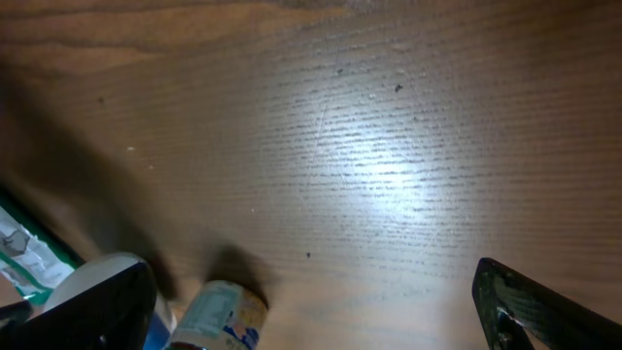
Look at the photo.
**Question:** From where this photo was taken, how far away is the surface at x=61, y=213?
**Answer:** 11.2 inches

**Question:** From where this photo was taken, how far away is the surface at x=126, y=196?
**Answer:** 9.6 inches

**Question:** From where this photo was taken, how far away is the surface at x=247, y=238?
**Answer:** 9.2 inches

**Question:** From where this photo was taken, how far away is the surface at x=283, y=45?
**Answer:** 5.8 inches

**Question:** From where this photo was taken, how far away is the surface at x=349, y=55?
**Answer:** 5.6 inches

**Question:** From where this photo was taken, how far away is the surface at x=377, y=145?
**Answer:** 6.5 inches

